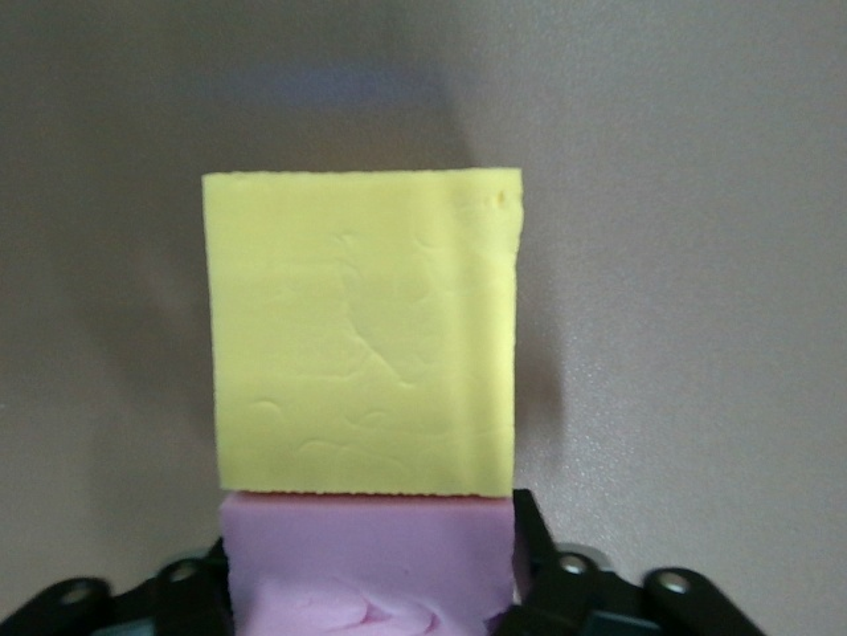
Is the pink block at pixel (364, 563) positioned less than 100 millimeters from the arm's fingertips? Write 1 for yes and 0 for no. 1
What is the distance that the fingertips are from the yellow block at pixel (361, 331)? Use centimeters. The yellow block at pixel (361, 331) is 8.4 centimeters away.
